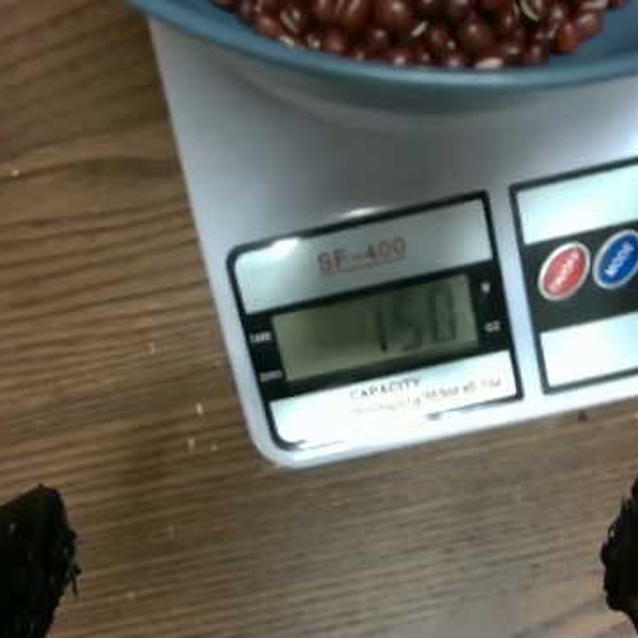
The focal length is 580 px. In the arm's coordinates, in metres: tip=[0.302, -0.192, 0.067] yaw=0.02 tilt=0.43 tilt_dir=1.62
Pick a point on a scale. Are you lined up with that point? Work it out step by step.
Scale: pixel (387, 178)
Where the gripper would land: (352, 439)
Gap right in the image ≈ 0.007 m
Gap up in the image ≈ 0.068 m
Image right, in the arm's axes = (cos(yaw), sin(yaw)) = (cos(0.02), sin(0.02)) = (1.000, 0.020)
Image up, in the arm's axes = (-sin(yaw), cos(yaw)) = (-0.020, 1.000)
Move = gap right × image right + gap up × image up = 0.007 × (1.000, 0.020) + 0.068 × (-0.020, 1.000) = (0.006, 0.068) m
New position = tip + move = (0.302, -0.192) + (0.006, 0.068) = (0.308, -0.124) m
Length of the move = √(0.006² + 0.068²) = 0.068 m
Lined up (within 0.02 m)? 0.068 ≥ 0.02, so no
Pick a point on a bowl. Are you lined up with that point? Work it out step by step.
Bowl: pixel (493, 77)
Where the gripper would land: (352, 439)
Gap right in the image ≈ 0.016 m
Gap up in the image ≈ 0.062 m
Image right, in the arm's axes = (cos(yaw), sin(yaw)) = (cos(0.02), sin(0.02)) = (1.000, 0.020)
Image up, in the arm's axes = (-sin(yaw), cos(yaw)) = (-0.020, 1.000)
Move = gap right × image right + gap up × image up = 0.016 × (1.000, 0.020) + 0.062 × (-0.020, 1.000) = (0.015, 0.062) m
New position = tip + move = (0.302, -0.192) + (0.015, 0.062) = (0.317, -0.130) m
Length of the move = √(0.015² + 0.062²) = 0.064 m
Lined up (within 0.02 m)? 0.064 ≥ 0.02, so no
